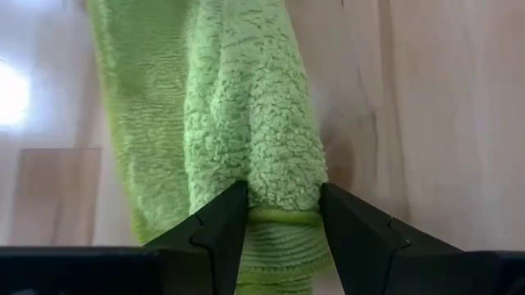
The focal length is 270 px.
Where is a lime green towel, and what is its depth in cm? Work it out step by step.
Pixel: (245, 123)
Edge pixels: (117, 162), (314, 127)
Size in the image = sqrt((314 - 117)^2 + (162 - 127)^2) = 200 px
Physical size ≈ 8.1 cm
Distance = focal length * physical size / size in the image = 270 * 8.1 / 200 = 10.9 cm
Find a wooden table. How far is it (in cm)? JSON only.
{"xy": [426, 106], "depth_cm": 10.5}
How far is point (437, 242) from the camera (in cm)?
6.3
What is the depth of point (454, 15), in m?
0.108
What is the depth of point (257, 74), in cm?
10.0
